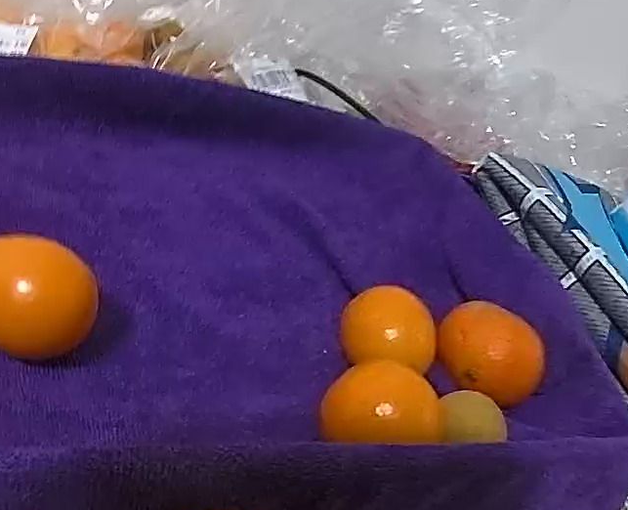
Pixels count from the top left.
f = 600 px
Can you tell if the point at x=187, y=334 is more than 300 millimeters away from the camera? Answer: nope
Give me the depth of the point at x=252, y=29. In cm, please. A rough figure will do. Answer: Around 35 centimeters.
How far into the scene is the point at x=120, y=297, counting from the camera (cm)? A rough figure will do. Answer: The point at x=120, y=297 sits about 18 centimeters away.
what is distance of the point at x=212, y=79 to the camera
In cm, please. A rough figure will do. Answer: 31 centimeters from the camera.
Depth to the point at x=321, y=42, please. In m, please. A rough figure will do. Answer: The camera is 0.37 meters from the point at x=321, y=42.
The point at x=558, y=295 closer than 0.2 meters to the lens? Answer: nope
